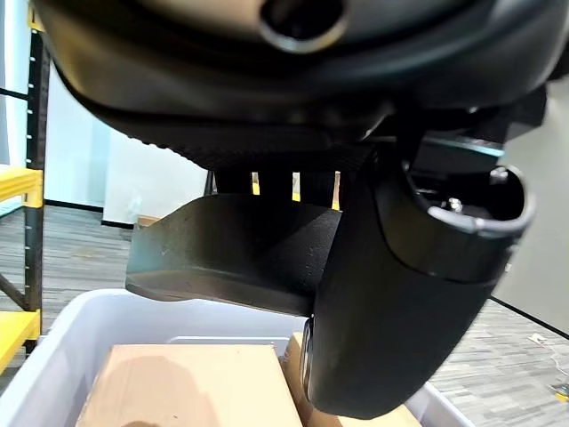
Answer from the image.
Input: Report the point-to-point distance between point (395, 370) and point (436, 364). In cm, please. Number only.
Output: 1.1
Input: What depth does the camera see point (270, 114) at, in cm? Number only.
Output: 5.2
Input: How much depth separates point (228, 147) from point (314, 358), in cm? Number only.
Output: 3.0
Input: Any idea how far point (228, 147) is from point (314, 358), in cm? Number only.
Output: 7.3
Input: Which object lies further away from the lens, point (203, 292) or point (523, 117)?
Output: point (203, 292)
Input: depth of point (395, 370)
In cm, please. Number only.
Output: 7.7
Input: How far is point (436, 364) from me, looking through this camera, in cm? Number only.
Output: 7.4
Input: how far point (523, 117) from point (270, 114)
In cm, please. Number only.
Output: 5.2
